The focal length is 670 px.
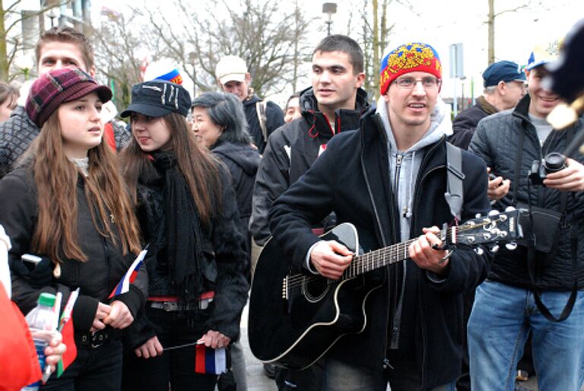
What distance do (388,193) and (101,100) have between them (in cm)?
147

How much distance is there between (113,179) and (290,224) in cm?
88

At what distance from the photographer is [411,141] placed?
303cm

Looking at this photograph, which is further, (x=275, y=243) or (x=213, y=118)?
(x=213, y=118)

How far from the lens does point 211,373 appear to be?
361cm

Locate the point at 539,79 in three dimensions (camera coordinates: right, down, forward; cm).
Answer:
(128, -60, 348)

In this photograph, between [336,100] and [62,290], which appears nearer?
[62,290]

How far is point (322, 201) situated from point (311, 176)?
0.13 meters

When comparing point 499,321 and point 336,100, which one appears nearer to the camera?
point 499,321

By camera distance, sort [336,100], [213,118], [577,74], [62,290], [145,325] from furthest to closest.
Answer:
[213,118] → [336,100] → [145,325] → [62,290] → [577,74]

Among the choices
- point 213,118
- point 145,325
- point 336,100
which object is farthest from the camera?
point 213,118

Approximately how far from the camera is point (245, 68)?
26.1 ft

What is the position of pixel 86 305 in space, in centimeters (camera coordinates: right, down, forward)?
(-86, 46, 280)

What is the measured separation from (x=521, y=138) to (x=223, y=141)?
2.32m

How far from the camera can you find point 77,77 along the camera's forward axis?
314cm

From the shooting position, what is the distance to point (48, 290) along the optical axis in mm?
2717

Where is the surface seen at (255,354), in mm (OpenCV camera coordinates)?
(-192, 844, 3572)

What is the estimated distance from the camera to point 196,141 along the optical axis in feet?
12.5

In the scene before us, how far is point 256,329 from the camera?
3.62 metres

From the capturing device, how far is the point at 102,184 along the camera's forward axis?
320 centimetres

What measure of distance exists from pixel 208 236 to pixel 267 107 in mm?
4106

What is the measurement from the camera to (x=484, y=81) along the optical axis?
624 cm

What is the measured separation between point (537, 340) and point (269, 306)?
1445 millimetres
